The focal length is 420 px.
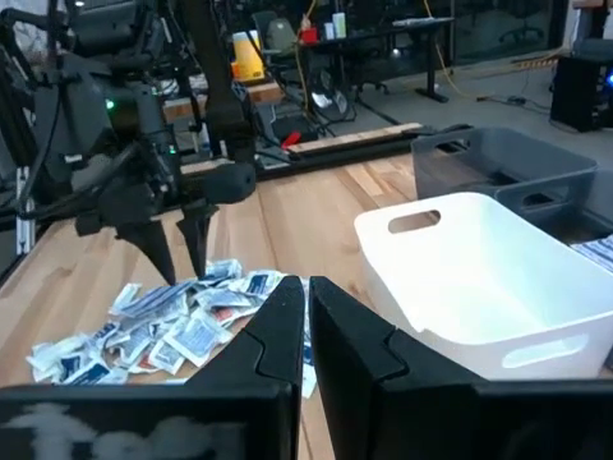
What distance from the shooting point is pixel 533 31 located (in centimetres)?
505.5

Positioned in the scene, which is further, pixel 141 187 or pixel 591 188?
pixel 591 188

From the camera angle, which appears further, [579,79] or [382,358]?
[579,79]

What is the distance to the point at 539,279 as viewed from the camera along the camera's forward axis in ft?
1.182

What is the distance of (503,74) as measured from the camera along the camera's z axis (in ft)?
15.801

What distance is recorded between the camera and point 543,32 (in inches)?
199.95

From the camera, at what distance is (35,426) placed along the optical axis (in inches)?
1.26

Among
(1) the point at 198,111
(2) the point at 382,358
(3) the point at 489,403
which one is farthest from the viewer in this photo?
(1) the point at 198,111

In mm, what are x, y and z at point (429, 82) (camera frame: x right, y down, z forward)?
(1284, -1553, 4458)

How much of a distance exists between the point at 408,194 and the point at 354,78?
13.760 ft

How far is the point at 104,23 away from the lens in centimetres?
35.0

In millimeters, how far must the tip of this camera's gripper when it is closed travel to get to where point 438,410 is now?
65

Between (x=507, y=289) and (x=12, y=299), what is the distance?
577 mm

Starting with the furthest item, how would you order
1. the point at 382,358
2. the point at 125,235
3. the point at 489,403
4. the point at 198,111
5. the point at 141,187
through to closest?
the point at 198,111, the point at 125,235, the point at 141,187, the point at 382,358, the point at 489,403

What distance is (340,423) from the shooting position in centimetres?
8.1

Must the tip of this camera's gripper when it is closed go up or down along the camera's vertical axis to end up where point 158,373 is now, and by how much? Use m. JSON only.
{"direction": "down", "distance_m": 0.112}

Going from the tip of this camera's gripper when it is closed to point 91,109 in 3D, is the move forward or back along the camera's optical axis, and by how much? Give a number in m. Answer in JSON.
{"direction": "forward", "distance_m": 0.201}

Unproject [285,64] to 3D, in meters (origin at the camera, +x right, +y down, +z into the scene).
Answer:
(-0.225, -1.702, 4.252)

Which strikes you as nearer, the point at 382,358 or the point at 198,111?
the point at 382,358

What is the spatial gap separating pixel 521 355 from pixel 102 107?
1.122ft

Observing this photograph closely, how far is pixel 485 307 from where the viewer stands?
0.397m

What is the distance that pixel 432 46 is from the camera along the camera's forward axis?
14.604ft

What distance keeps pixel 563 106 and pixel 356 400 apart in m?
3.806

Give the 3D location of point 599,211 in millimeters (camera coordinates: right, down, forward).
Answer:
(308, -20, 461)

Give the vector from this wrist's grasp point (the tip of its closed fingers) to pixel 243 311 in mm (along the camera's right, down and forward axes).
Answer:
(-67, 65, 314)

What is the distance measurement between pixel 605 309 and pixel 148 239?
38.5 centimetres

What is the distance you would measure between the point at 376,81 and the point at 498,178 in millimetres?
4449
